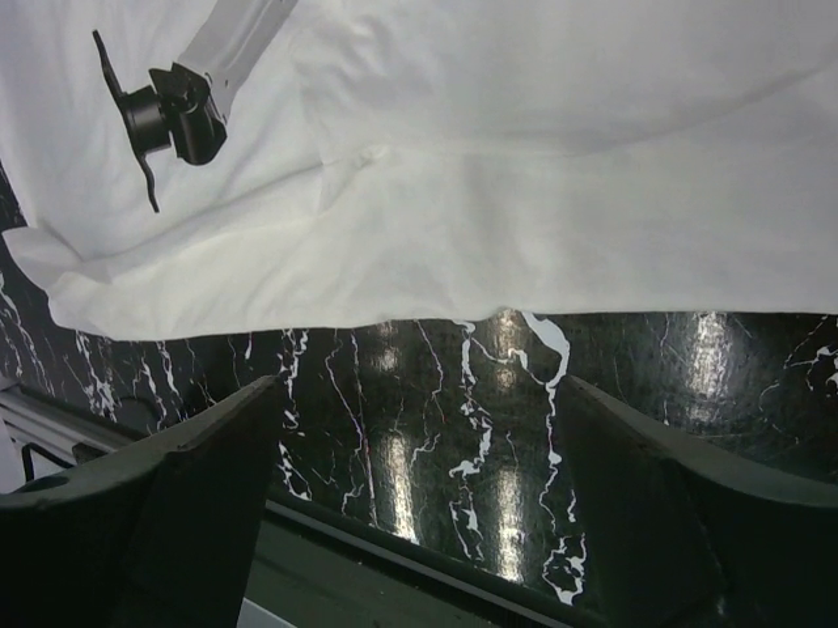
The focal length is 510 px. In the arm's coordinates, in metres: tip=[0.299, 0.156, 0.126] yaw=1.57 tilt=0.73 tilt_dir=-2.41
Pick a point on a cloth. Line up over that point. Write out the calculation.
Cloth: pixel (432, 157)
Where the gripper would land: (543, 288)
Offset right in the picture ≈ -0.056 m
Offset up in the picture ≈ 0.058 m
Picture right, in the arm's axes = (cos(yaw), sin(yaw)) = (cos(1.57), sin(1.57)) = (0.001, 1.000)
Picture up, in the arm's axes = (-sin(yaw), cos(yaw)) = (-1.000, 0.001)
Move = offset right × picture right + offset up × picture up = -0.056 × (0.001, 1.000) + 0.058 × (-1.000, 0.001) = (-0.058, -0.056) m
New position = tip + move = (0.299, 0.156) + (-0.058, -0.056) = (0.241, 0.100) m
Length of the move = √((-0.058)² + (-0.056)²) = 0.081 m
Lined up already (within 0.02 m)? 0.081 ≥ 0.02, so no
